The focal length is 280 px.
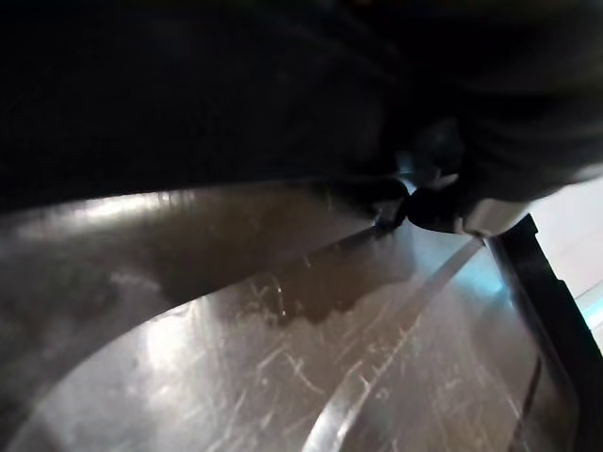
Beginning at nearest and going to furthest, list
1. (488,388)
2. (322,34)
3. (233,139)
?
(322,34)
(233,139)
(488,388)

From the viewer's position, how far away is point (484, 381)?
0.139 meters

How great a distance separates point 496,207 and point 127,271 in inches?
4.31

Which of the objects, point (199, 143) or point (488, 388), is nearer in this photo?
point (199, 143)

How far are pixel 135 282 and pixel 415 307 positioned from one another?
103mm

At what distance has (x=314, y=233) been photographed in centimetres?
9.8

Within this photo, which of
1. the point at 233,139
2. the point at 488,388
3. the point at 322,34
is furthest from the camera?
the point at 488,388

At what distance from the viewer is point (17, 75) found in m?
0.039

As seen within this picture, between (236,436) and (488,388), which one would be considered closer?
(236,436)

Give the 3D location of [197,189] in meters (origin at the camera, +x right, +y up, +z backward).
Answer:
(-0.031, 0.013, -0.079)

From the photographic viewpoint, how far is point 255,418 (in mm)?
71

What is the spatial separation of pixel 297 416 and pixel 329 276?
0.041m

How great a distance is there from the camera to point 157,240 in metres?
0.080

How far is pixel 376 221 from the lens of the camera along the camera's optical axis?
0.116 m

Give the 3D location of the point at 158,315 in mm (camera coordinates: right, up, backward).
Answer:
(-42, -23, -79)

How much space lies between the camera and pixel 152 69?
4.8cm

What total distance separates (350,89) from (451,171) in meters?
0.063

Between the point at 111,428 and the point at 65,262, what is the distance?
3.7cm

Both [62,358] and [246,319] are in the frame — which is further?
[246,319]

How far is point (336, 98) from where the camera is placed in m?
0.066

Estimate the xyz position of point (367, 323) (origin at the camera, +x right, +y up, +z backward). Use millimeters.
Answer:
(21, -32, -101)

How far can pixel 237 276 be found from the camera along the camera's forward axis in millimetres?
78

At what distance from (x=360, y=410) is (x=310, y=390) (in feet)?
0.070
